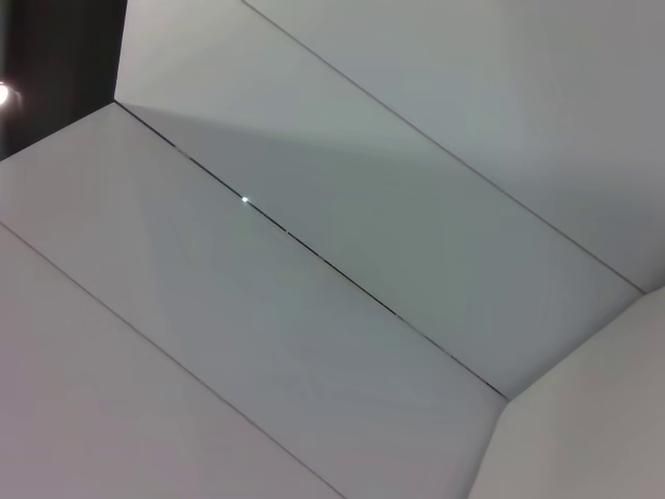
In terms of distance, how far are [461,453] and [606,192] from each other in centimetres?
54.3

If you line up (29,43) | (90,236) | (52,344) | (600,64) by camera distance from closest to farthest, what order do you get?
(600,64) < (52,344) < (90,236) < (29,43)

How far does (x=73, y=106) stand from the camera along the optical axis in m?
2.546

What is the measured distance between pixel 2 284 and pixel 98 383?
0.235 metres

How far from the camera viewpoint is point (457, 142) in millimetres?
1015

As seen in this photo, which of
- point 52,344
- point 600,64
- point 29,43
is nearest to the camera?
point 600,64

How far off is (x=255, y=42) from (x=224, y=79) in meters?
0.111

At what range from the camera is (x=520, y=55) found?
34.85 inches

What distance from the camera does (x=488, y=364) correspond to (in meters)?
1.267

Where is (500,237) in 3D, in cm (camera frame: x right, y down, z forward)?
(27.8, -2.4, 108.8)

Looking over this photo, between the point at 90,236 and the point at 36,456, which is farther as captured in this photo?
the point at 90,236

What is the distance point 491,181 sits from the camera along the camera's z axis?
1027 millimetres

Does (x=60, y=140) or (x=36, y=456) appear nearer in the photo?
(x=36, y=456)

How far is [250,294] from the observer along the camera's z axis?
3.967 ft

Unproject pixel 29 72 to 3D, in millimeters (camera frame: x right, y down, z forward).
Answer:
(-1238, -718, 2542)

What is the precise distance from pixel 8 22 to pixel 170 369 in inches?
80.69

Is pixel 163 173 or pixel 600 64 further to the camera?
pixel 163 173

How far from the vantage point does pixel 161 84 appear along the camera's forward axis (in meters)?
1.248

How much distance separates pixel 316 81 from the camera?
1.075 m

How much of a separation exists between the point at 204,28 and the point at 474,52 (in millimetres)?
493

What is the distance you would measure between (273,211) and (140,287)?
310mm

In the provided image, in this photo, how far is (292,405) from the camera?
43.53 inches

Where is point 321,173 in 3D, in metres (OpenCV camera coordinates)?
(-0.033, -0.149, 1.187)
